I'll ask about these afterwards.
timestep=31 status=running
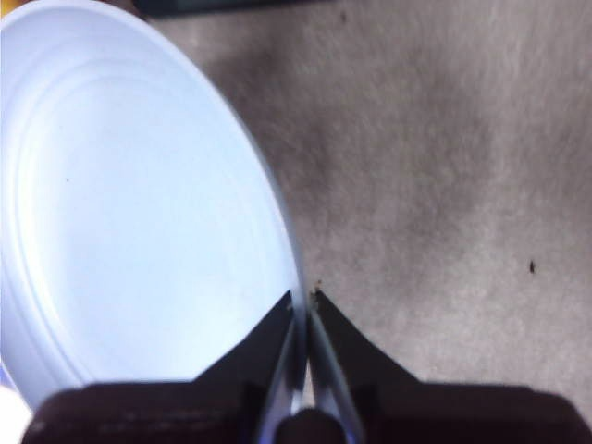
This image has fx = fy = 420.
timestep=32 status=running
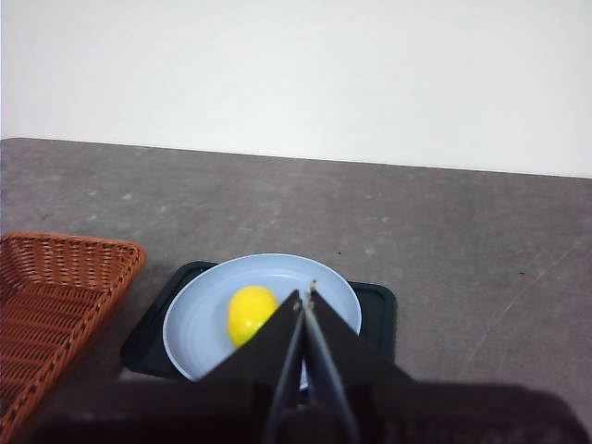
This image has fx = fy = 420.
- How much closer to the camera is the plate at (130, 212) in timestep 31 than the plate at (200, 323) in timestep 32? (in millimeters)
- 263 mm
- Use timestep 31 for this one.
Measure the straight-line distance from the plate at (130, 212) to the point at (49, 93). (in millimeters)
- Approximately 59 mm
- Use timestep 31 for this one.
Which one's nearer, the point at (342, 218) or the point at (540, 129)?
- The point at (540, 129)
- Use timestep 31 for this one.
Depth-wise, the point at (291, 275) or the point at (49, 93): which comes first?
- The point at (291, 275)
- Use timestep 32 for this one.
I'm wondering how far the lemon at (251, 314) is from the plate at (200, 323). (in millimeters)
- Approximately 84 mm
